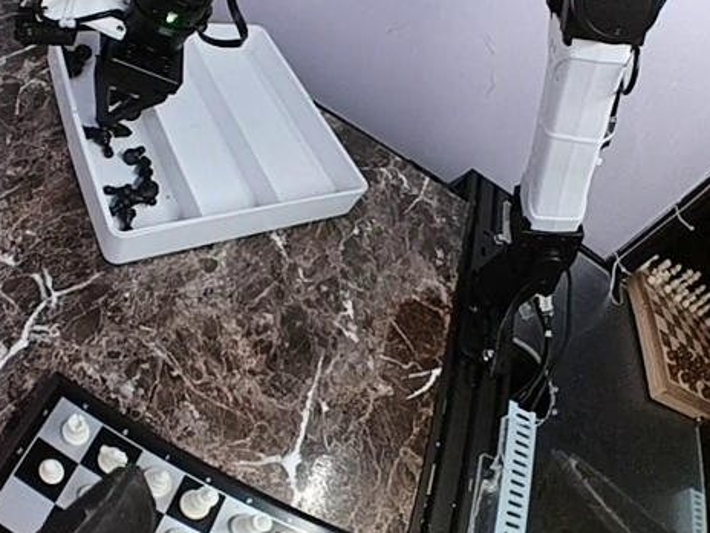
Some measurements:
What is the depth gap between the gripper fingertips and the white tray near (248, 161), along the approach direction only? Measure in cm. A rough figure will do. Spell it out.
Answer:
Forty-three centimetres.
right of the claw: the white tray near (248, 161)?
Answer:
No.
